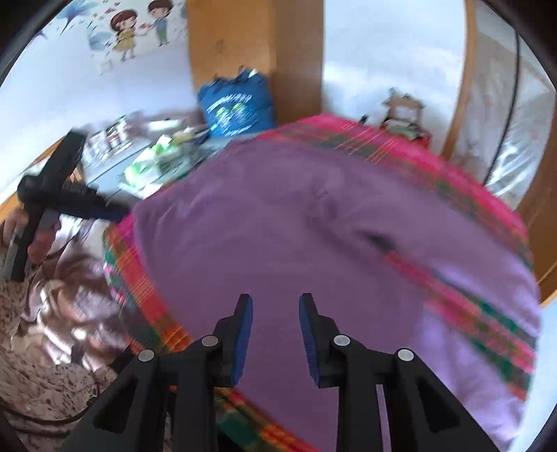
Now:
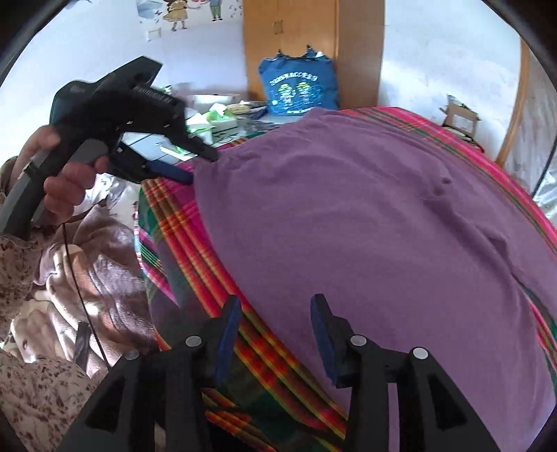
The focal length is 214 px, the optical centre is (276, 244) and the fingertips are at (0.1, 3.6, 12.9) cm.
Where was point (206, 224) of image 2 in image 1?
[142, 262]
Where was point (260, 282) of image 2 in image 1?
[180, 301]
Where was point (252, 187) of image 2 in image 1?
[171, 230]
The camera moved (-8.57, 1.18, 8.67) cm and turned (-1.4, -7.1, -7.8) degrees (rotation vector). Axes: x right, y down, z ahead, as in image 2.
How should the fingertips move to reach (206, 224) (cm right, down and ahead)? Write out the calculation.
Match in image 1: (142, 262)
Lens distortion: too large to triangulate
Estimated depth: about 18.4 cm
Right of the camera: about -6.3 cm
Down from the camera: about -1.8 cm
Offset = (right, down, depth) - fingertips = (-6.3, -1.8, 18.4) - (0.1, 3.6, 12.9) = (-6.4, -5.4, 5.5) cm
Between the fingers? no
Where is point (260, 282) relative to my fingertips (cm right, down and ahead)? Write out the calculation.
Match in image 1: (180, 301)
Lens distortion: too large to triangulate
Estimated depth: about 14.7 cm
Right of the camera = (x - centre x) * depth / focal length = (260 - 276) * 14.7 / 214 = -1.1 cm
Down from the camera = (y - centre y) * depth / focal length = (282 - 244) * 14.7 / 214 = 2.6 cm
Offset = (right, down, depth) - fingertips = (-1.1, 2.6, 14.7) - (0.1, 3.6, 12.9) = (-1.2, -1.0, 1.8) cm
Between the fingers? no
